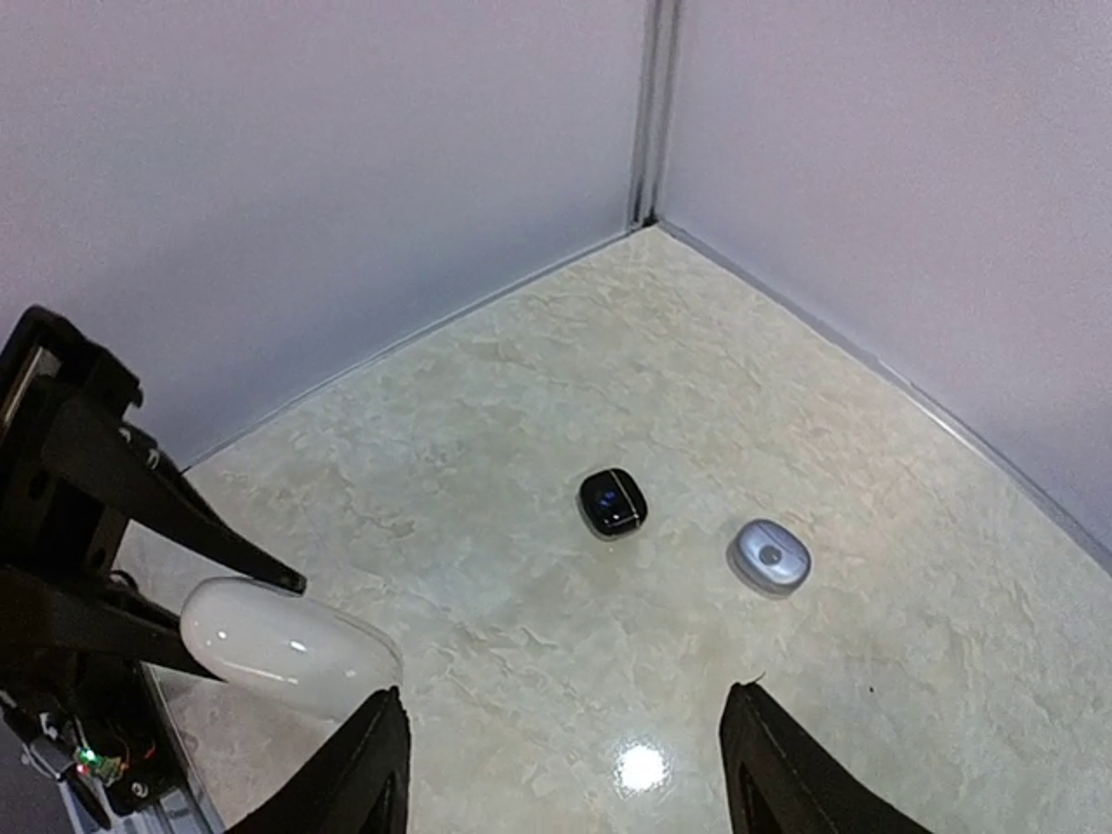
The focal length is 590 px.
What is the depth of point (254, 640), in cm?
10.8
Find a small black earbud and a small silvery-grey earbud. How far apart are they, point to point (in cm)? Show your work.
Small black earbud: pixel (612, 501), depth: about 44.3 cm
Small silvery-grey earbud: pixel (768, 556), depth: about 40.6 cm
Difference across the image: about 11.9 cm
Depth difference = 44.3 - 40.6 = 3.7 cm
Distance = sqrt(difference across the image^2 + depth difference^2) = sqrt(11.9^2 + 3.7^2) = 12.5 cm
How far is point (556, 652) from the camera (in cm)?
38.7
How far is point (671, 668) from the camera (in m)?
0.380
